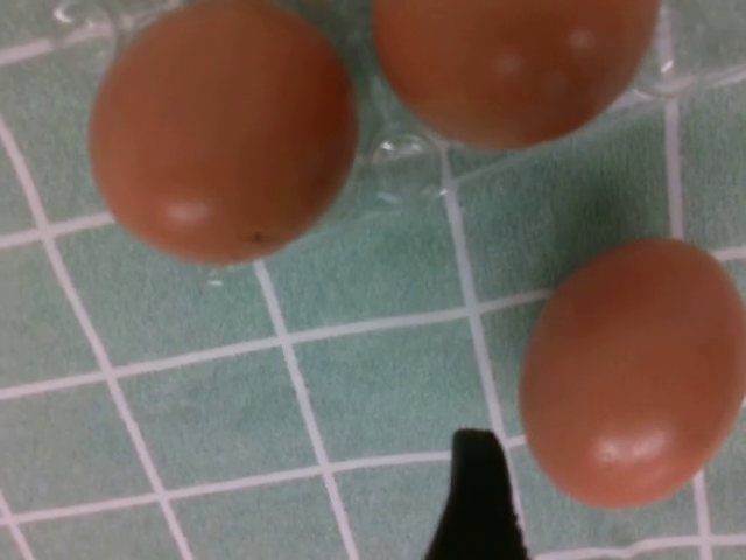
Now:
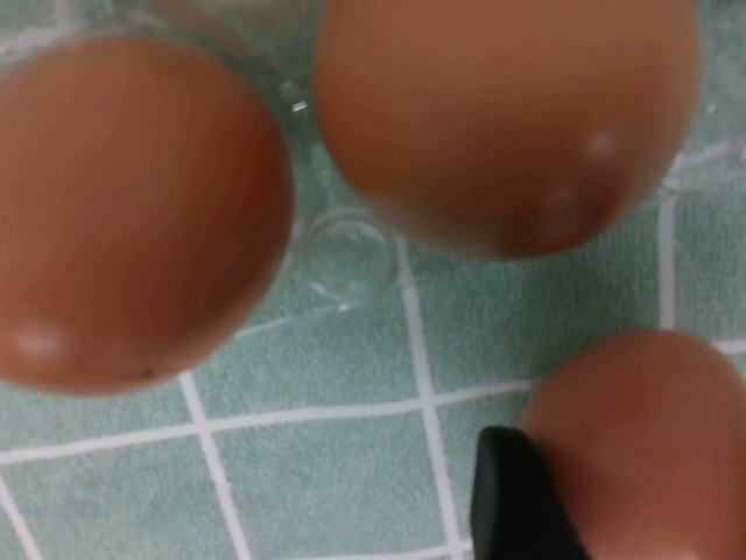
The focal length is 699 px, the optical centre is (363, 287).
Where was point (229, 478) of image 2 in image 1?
[307, 385]
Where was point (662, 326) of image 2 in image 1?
[673, 234]
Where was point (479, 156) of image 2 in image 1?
[503, 65]
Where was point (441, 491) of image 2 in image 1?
[488, 393]
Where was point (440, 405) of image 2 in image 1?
[483, 313]
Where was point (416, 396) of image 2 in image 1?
[463, 304]
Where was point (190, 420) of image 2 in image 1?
[274, 334]
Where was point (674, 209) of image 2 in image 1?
[677, 127]
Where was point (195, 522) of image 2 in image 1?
[279, 425]
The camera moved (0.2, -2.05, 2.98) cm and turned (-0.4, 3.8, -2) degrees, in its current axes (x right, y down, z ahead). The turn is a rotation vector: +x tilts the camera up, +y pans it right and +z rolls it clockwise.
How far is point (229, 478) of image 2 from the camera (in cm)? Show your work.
Same point in image 1: (307, 385)
Lens distortion: small
Corrected for the turn = (307, 385) rotated by (0.4, -3.8, 2) degrees = (257, 378)
Shift in y = 378 − 478 = -100 px
Pixels from centre = 378 − 287 = 91 px
Depth = (focal length × move down − pixels from centre × move ahead) ÷ shift = (699 × (-2.05) − 91 × 2.98) ÷ (-100) = (-1432.95 − 271.18) ÷ (-100) = -1704.13 ÷ (-100) = 17.0 cm
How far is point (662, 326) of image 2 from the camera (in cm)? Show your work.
Same point in image 1: (673, 234)
Lens distortion: small
Corrected for the turn = (673, 234) rotated by (0.4, -3.8, 2) degrees = (621, 240)
Shift in y = 240 − 326 = -86 px
Pixels from centre = 240 − 287 = -47 px
Depth = (focal length × move down − pixels from centre × move ahead) ÷ shift = (699 × (-2.05) − (-47) × 2.98) ÷ (-86) = (-1432.95 − (-140.06)) ÷ (-86) = -1292.89 ÷ (-86) = 15.0 cm
